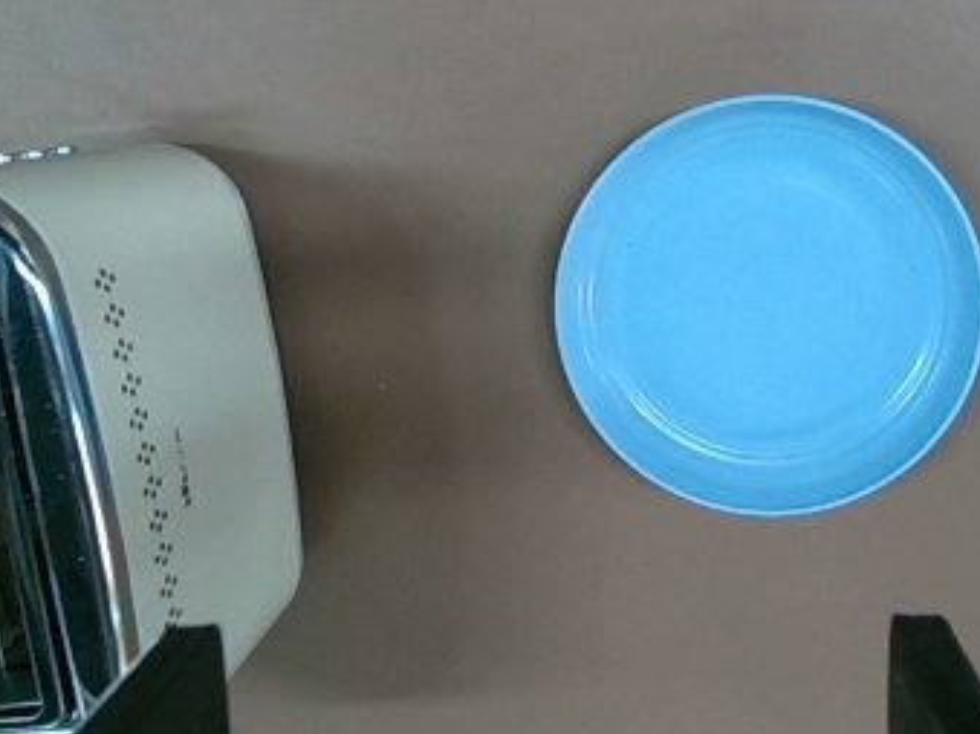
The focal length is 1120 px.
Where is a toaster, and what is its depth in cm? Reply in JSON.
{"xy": [33, 330], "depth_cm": 37.3}
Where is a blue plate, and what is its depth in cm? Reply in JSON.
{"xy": [773, 273], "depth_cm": 53.0}
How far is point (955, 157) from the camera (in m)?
0.52
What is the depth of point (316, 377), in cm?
56.0
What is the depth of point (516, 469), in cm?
56.0
